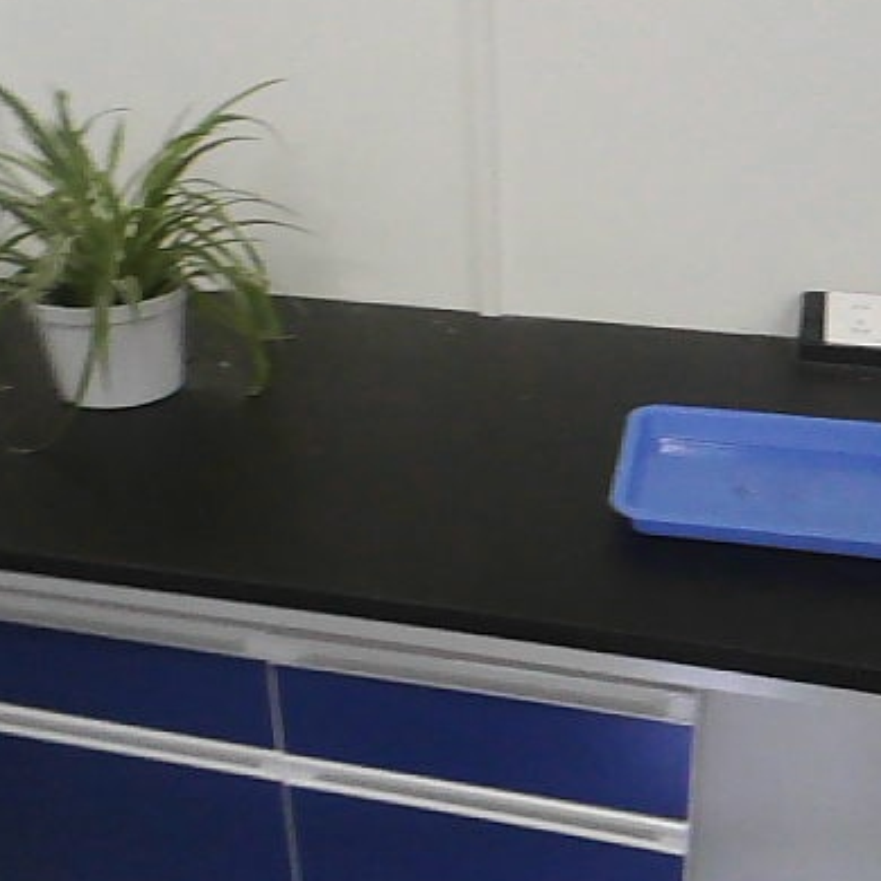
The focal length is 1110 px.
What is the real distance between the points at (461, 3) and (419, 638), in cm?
87.5
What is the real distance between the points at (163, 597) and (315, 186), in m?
0.774
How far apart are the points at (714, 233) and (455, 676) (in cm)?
76.4
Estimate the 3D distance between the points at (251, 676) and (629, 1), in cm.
93.8
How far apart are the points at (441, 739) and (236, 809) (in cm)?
25.2
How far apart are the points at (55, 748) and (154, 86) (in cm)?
93.2
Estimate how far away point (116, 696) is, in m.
1.075
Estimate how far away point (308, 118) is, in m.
1.526
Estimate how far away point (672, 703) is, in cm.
93.9
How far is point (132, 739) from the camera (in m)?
1.094
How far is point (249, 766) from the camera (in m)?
1.076
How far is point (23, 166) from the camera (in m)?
1.239
